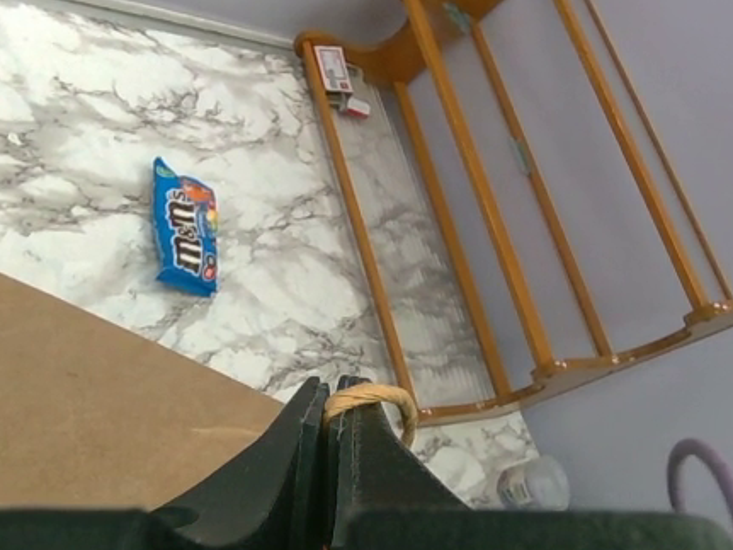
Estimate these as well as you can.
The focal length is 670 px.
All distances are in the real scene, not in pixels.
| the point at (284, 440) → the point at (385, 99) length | 86cm |
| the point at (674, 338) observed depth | 60cm |
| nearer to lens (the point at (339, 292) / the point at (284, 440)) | the point at (284, 440) |
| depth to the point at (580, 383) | 69cm |
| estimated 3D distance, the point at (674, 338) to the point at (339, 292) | 33cm |
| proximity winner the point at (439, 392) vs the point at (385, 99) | the point at (439, 392) |
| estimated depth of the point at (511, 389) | 78cm |
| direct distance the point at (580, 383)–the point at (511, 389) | 11cm |
